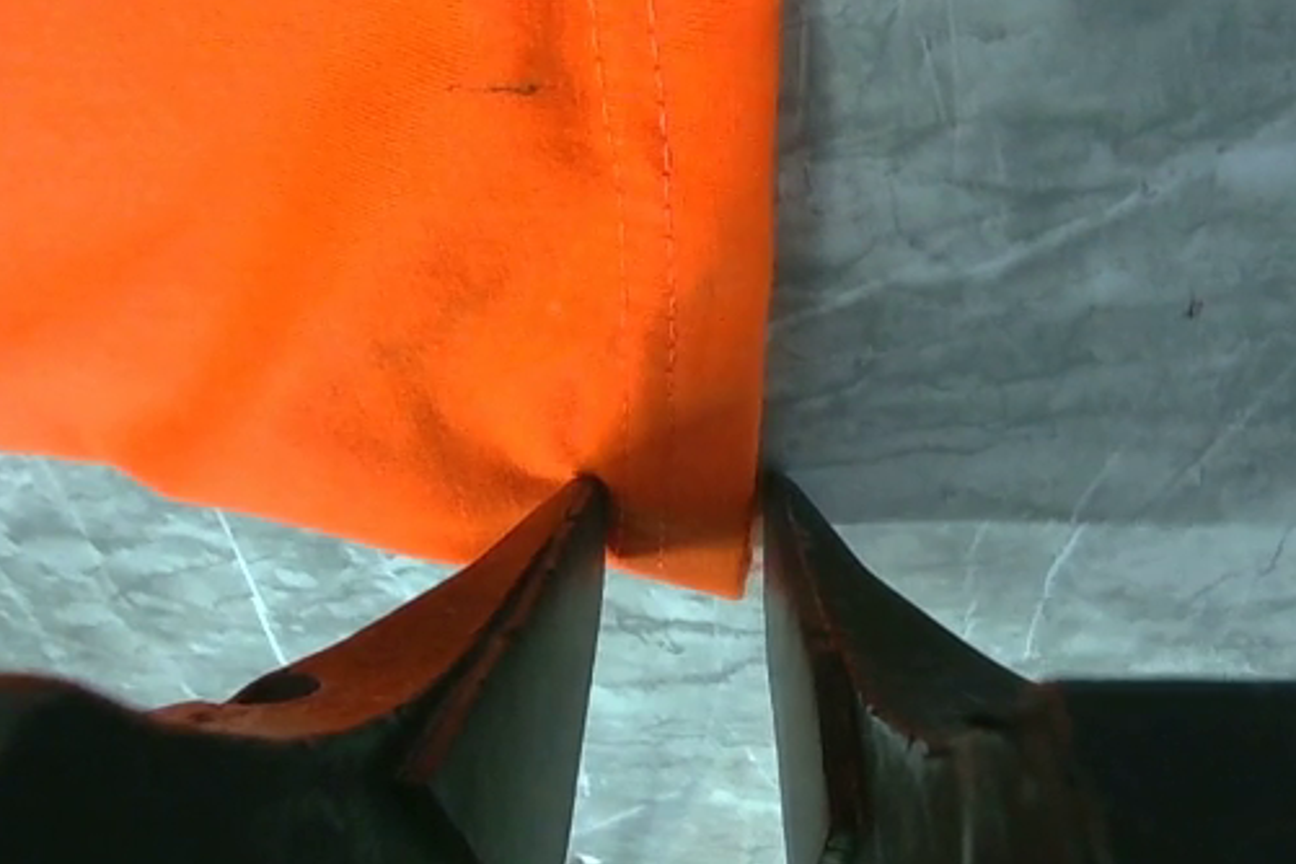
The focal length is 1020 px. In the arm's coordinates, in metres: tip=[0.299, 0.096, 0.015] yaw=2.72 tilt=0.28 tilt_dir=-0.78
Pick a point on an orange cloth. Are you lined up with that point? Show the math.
Orange cloth: at (324, 104)
Going straight down, the gripper lands at: (680, 504)
Offset right in the image ≈ -0.038 m
Offset up in the image ≈ 0.061 m
Image right, in the arm's axes = (cos(yaw), sin(yaw)) = (cos(2.72), sin(2.72)) = (-0.912, 0.409)
Image up, in the arm's axes = (-sin(yaw), cos(yaw)) = (-0.409, -0.912)
Move = offset right × image right + offset up × image up = -0.038 × (-0.912, 0.409) + 0.061 × (-0.409, -0.912) = (0.010, -0.071) m
Target = tip + move = (0.299, 0.096) + (0.010, -0.071) = (0.309, 0.025) m
Length of the move = √(0.010² + (-0.071)²) = 0.072 m
Lined up (within 0.02 m)? 0.072 ≥ 0.02, so no
